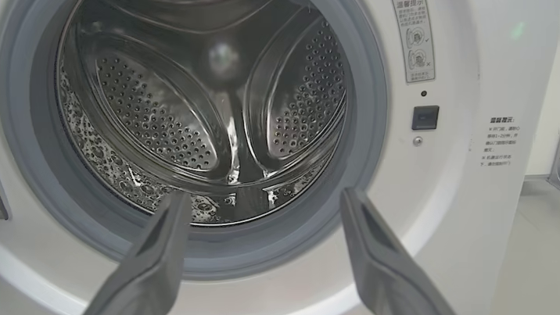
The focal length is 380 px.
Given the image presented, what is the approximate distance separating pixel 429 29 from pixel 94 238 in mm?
370

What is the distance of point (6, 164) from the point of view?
1.126 ft

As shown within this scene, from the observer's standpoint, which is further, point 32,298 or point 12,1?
point 32,298

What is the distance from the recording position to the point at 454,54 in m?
0.32

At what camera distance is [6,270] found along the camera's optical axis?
375 mm

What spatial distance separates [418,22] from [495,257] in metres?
0.26

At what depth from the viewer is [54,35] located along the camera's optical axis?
33.0cm

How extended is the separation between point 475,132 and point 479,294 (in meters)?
0.20

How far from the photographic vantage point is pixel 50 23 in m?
0.30

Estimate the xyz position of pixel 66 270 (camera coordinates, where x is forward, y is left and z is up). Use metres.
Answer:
(0.387, 0.226, -0.119)

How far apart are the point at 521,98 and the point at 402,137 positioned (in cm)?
10.0

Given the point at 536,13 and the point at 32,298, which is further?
the point at 32,298

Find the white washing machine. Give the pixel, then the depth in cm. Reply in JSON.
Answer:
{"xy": [461, 235], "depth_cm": 39.0}

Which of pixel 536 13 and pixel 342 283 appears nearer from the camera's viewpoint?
pixel 536 13

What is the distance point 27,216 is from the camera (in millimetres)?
367

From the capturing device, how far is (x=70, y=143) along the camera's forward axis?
15.13 inches

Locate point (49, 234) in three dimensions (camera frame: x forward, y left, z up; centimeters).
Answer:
(37.7, 23.7, -8.0)

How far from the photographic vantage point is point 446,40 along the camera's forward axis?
1.031ft
